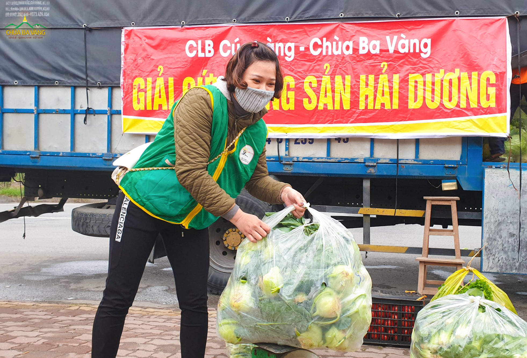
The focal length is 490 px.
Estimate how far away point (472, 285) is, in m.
2.852
